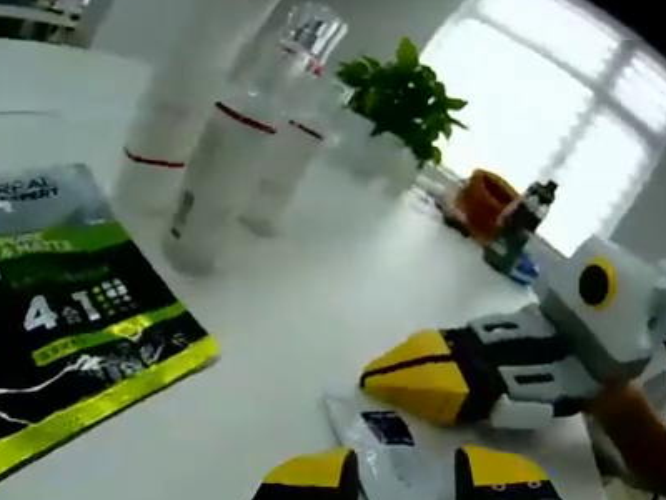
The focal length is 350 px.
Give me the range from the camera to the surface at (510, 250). 724 millimetres
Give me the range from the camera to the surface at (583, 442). 220 millimetres
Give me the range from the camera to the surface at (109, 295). 123 millimetres
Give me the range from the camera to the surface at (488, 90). 1992 millimetres
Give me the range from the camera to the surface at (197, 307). 155 millimetres
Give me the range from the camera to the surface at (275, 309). 188 millimetres
